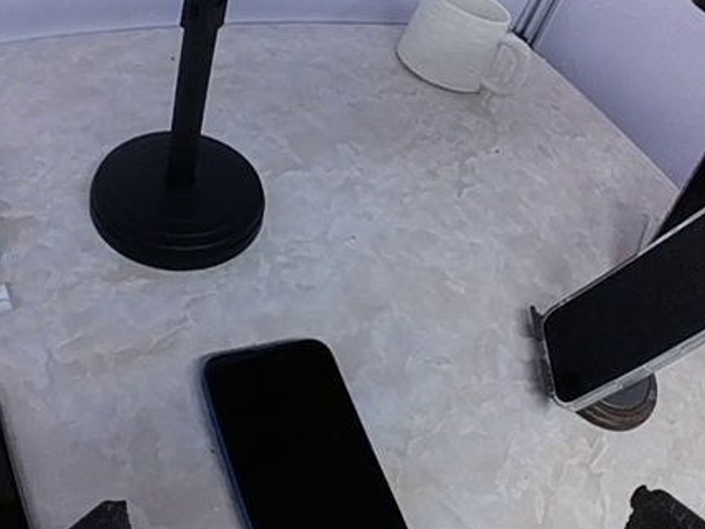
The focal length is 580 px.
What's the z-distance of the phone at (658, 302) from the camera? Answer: 29.8 cm
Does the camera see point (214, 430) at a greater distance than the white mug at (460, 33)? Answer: No
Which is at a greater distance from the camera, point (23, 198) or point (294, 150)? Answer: Point (294, 150)
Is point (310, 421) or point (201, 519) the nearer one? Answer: Point (201, 519)
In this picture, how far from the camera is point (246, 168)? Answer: 37.7 cm
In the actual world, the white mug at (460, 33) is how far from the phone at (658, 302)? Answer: 33.5 cm
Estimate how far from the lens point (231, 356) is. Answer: 29.0 cm
